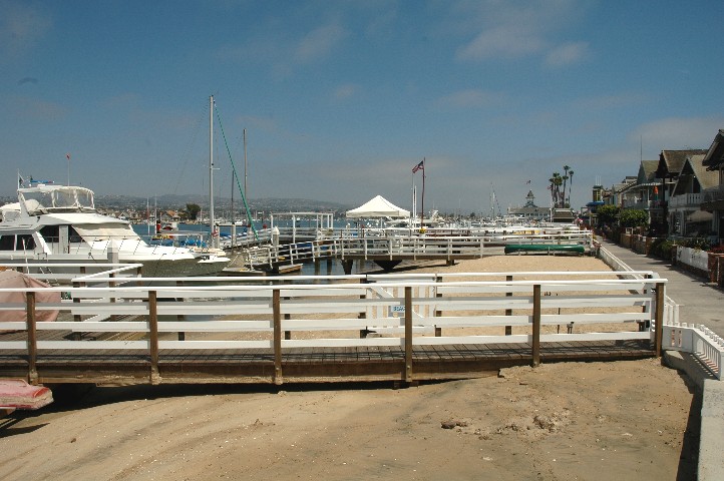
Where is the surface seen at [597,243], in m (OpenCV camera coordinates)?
(13.25, 0.14, 34.22)

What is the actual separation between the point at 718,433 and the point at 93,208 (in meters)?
27.9

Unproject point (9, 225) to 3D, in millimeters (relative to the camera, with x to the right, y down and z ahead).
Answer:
(-14407, -594, 24828)

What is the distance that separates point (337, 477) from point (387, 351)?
10.6ft

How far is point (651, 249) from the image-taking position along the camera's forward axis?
101 feet

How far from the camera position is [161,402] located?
8.05 m

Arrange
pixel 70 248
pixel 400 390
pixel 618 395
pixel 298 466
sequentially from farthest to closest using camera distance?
1. pixel 70 248
2. pixel 400 390
3. pixel 618 395
4. pixel 298 466

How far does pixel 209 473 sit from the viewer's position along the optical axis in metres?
5.54

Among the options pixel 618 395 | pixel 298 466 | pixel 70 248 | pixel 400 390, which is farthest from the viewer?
pixel 70 248

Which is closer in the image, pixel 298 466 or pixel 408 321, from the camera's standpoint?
pixel 298 466

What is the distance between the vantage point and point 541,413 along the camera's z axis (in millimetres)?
6270

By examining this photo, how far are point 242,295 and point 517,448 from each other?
425 cm

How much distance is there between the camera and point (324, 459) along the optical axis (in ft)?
18.6

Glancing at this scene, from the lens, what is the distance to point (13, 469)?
6395 mm

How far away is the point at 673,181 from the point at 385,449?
181 ft

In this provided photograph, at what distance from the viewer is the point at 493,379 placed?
7.78m

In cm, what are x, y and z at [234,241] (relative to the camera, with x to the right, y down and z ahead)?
(-777, 3, 3691)

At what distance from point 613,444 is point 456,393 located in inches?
87.5

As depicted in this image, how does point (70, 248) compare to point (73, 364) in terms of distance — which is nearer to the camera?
point (73, 364)

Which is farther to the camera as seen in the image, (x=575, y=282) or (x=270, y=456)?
(x=575, y=282)

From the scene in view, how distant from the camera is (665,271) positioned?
22750 mm

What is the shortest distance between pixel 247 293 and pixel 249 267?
2271 centimetres

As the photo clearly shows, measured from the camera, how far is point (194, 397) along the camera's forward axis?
814 cm
